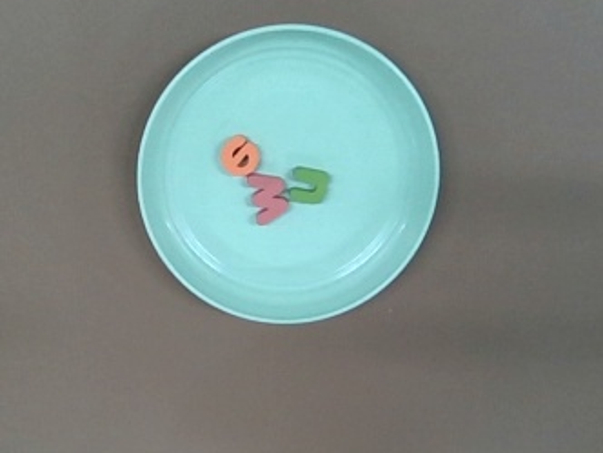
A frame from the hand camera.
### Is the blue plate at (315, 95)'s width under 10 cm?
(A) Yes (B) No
B

